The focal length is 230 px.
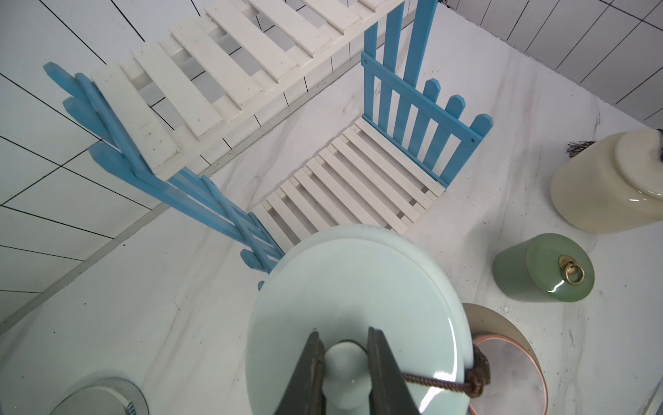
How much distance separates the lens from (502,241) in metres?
0.38

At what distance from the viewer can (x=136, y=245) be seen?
0.41 m

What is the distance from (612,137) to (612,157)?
1.52 inches

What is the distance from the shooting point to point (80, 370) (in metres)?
0.35

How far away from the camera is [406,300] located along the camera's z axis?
9.7 centimetres

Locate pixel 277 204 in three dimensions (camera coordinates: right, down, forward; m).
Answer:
(-0.113, -0.006, 0.404)

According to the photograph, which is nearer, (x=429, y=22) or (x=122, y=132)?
(x=122, y=132)

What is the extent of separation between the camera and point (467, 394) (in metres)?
0.10

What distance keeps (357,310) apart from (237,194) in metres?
0.39

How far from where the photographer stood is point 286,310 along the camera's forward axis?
0.10 metres

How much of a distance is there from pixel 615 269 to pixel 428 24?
0.45 m

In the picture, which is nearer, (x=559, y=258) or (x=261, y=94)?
(x=261, y=94)

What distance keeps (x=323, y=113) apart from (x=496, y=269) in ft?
1.32

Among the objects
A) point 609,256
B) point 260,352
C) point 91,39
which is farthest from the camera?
point 609,256

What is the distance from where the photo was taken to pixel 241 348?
345mm

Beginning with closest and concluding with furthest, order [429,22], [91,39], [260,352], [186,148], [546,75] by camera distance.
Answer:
[260,352] → [186,148] → [429,22] → [91,39] → [546,75]

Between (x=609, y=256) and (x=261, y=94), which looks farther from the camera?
(x=609, y=256)

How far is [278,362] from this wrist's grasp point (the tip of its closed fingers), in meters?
0.03

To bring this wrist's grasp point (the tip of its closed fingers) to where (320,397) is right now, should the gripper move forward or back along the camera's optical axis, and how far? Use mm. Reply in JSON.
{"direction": "back", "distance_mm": 34}

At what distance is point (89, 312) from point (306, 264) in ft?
1.61

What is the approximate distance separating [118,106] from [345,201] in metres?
0.30

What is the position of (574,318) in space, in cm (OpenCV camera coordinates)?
(33.9, 15.1, 34.0)

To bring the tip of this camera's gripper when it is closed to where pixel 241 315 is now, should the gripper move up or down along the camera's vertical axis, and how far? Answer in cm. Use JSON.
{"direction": "down", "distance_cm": 10.5}

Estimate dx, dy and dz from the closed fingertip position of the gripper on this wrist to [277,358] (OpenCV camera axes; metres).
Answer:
(-0.028, 0.009, 0.003)

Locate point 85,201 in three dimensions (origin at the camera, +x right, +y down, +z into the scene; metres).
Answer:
(-0.374, -0.010, 0.338)

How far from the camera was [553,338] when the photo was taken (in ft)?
1.09

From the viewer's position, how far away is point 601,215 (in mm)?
325
